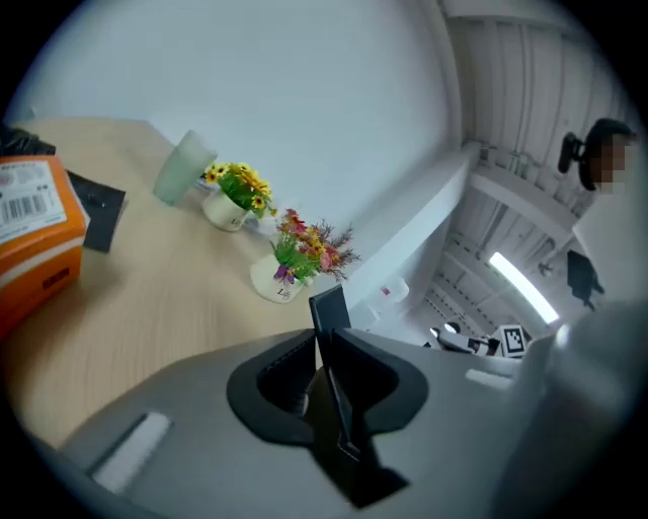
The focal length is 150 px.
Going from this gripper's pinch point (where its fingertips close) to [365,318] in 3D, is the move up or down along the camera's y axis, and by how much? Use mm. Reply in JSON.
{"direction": "down", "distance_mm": 588}

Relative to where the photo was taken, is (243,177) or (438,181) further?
(438,181)

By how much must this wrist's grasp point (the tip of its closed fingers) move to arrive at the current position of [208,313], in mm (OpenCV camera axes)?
(-164, 22, 60)

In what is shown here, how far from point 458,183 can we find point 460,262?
2025mm

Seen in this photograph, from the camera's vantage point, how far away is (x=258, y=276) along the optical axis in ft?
1.01

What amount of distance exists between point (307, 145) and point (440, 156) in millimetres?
1442

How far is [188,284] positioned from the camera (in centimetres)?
17.1

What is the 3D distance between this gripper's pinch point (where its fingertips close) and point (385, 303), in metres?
1.63

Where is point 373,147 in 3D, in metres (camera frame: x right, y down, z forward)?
(0.299, -0.677, 0.795)

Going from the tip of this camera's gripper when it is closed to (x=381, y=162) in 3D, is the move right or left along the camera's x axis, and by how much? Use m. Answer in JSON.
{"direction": "right", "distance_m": 0.374}

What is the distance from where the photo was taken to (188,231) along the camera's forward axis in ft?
0.76

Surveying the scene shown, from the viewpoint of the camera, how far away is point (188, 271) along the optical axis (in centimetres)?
18.4

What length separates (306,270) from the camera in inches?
13.90

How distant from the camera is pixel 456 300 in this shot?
3.20 m

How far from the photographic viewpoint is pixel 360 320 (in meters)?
1.52

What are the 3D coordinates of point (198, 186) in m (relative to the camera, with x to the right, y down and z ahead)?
(-0.387, -0.223, 0.369)

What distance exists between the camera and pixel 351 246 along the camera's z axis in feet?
3.84

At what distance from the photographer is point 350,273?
3.536 feet

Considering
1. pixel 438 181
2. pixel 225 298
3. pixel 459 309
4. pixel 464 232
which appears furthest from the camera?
pixel 459 309

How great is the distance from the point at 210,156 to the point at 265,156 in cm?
44.0

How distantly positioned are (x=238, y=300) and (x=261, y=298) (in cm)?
6.6

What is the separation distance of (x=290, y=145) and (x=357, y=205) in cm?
60.4

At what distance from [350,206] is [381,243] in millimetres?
352

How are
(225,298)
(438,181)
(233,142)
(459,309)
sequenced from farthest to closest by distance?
(459,309) > (438,181) > (233,142) > (225,298)

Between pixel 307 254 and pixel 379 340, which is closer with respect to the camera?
pixel 379 340

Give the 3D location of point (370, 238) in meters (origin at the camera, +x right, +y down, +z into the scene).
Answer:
(0.349, -0.146, 1.133)

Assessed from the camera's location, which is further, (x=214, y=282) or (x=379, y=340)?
(x=214, y=282)
